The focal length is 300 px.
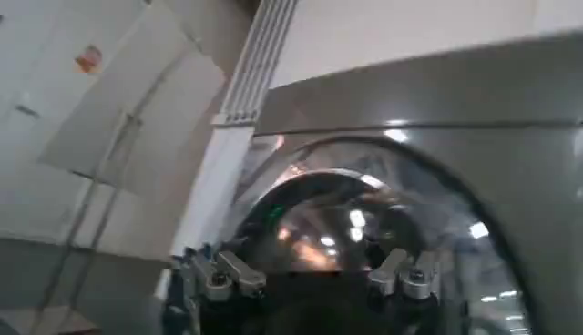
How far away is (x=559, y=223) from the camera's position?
0.315 metres

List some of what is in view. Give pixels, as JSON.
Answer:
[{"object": "door", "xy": [347, 228]}]

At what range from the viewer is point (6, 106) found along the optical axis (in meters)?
2.146

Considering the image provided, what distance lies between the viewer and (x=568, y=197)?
0.320m
